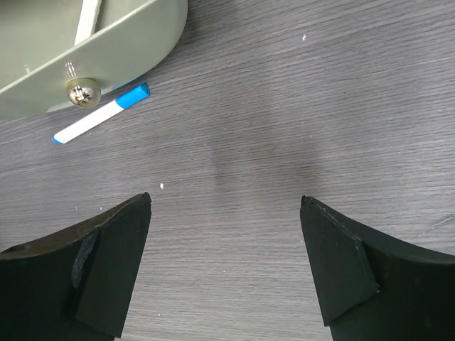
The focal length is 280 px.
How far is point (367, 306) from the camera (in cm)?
7.9
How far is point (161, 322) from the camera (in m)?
0.282
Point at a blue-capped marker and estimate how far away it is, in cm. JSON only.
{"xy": [141, 91], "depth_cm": 24.4}
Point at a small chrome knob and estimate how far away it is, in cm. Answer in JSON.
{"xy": [82, 90], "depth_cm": 19.8}
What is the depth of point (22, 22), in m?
0.243
